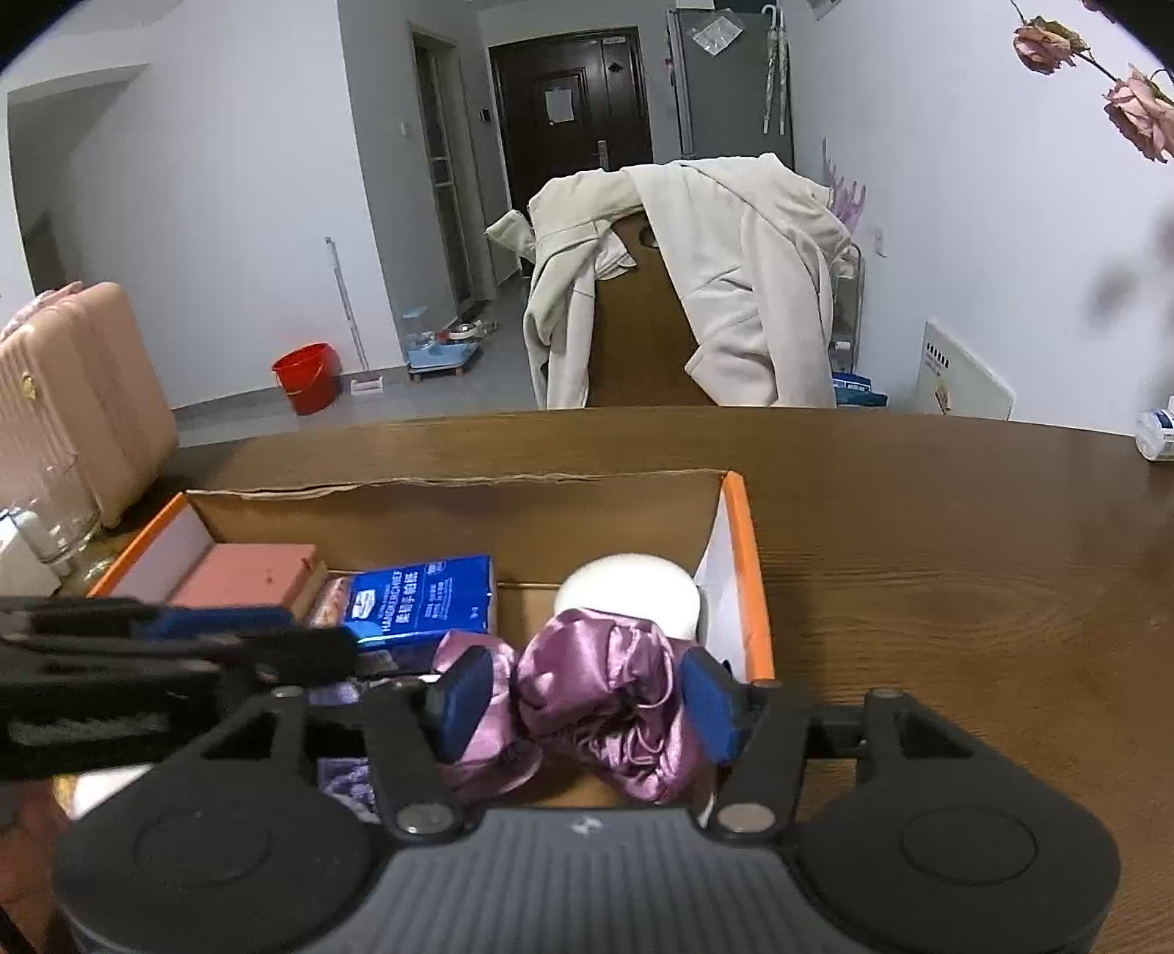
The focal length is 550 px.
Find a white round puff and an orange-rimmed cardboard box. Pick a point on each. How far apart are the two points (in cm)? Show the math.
White round puff: at (632, 588), depth ≈ 22.5 cm
Orange-rimmed cardboard box: at (456, 513), depth ≈ 25.4 cm
Difference in the image plane ≈ 8.7 cm
Depth difference = 25.4 − 22.5 = 2.9 cm
Straight-line distance = √(difference in the image plane² + depth difference²) = √(8.7² + 2.9²) = 9.2 cm
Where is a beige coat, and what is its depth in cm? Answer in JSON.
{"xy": [734, 278], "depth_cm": 76.4}
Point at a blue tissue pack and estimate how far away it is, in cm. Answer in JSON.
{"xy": [426, 599], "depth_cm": 24.0}
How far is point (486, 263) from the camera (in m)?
3.48
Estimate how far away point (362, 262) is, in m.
2.19
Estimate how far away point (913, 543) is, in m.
0.27
